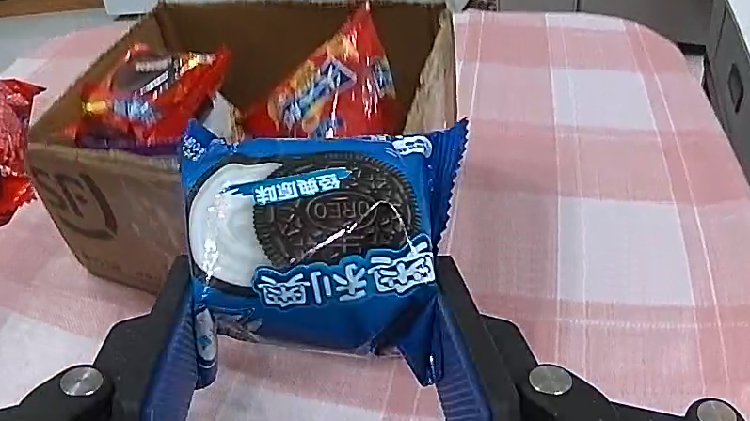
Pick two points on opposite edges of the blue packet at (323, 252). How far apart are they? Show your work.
Real span ≈ 4.8 cm
Endpoints: (190, 252), (436, 252)
Span in pixels = 436 - 190 = 246 px
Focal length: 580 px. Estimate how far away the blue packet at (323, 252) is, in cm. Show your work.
Depth = focal length × real span / span in pixels = 580 × 4.8 / 246 = 11.3 cm
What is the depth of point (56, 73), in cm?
62.3
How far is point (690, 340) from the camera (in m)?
0.25
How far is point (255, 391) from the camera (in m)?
0.28
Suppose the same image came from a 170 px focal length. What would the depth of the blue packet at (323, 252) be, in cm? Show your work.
Depth = focal length × real span / span in pixels = 170 × 4.8 / 246 = 3.3 cm
